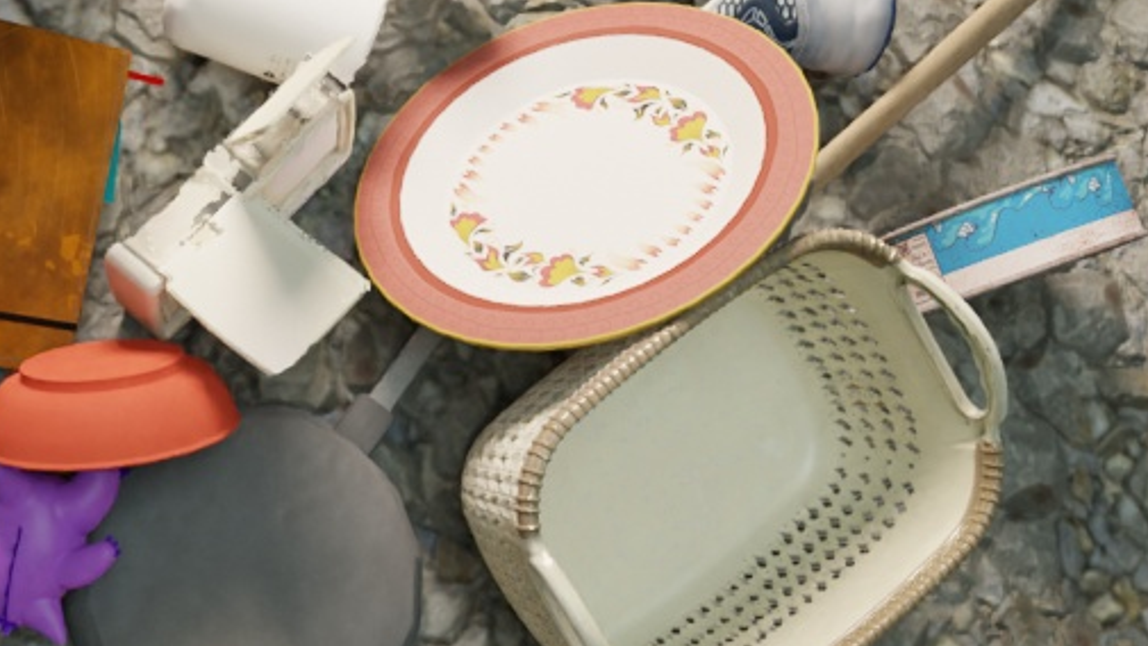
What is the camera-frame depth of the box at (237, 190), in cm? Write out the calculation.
Opposite edges: (106, 278), (344, 46)
Actual size across the view ≈ 15.4 cm
Size in pixels = sqrt((344 - 106)^2 + (278 - 46)^2) = 332 px
Focal length ≈ 2090 px
Depth = focal length * actual size / size in pixels = 2090 * 15.4 / 332 = 96.9 cm
